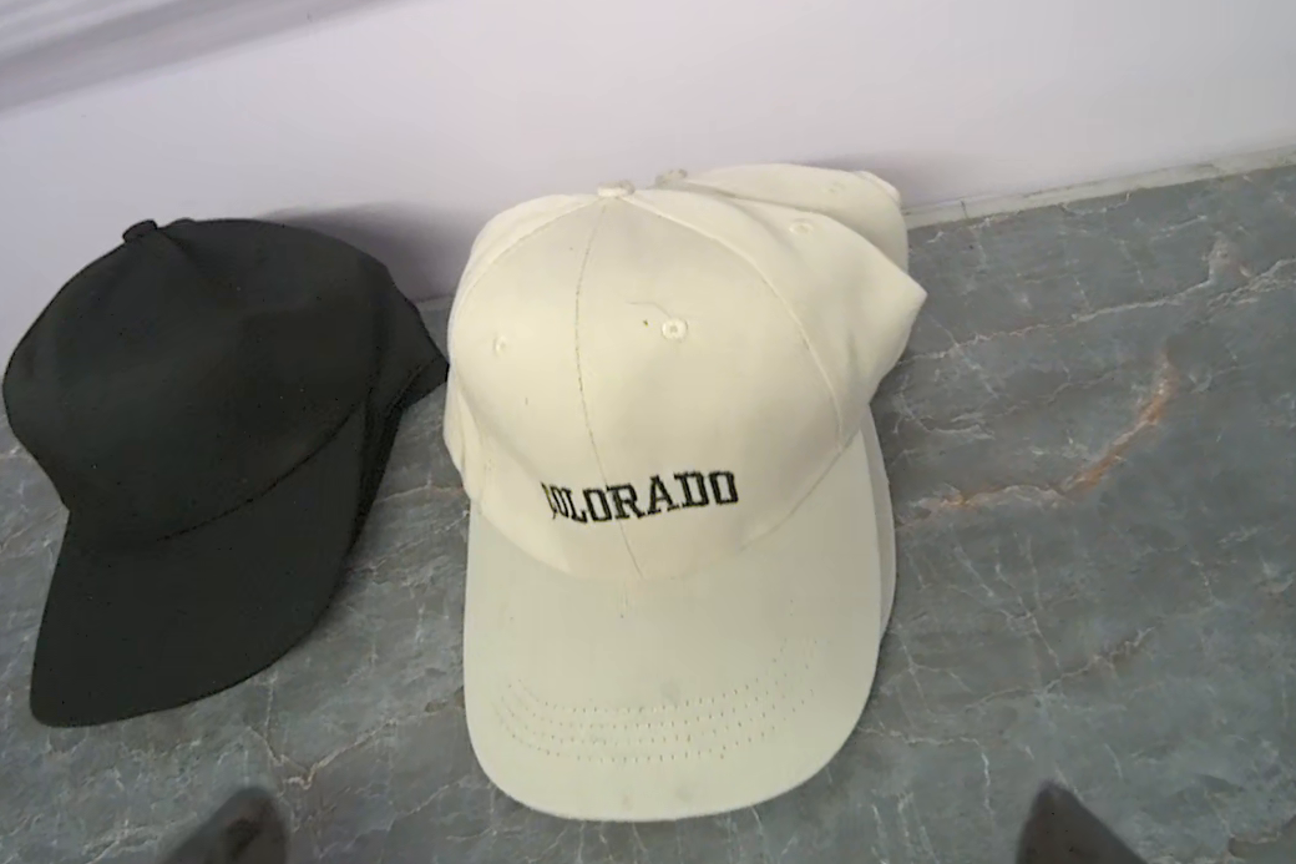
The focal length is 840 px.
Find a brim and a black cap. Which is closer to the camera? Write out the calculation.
Brim: at (664, 696), depth ~ 30.2 cm
Black cap: at (216, 374), depth ~ 37.1 cm
Comparison: 30.2 < 37.1
Closer to the camera: brim
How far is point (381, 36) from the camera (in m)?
0.42
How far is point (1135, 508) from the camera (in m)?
0.31
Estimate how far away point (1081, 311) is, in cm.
37.2
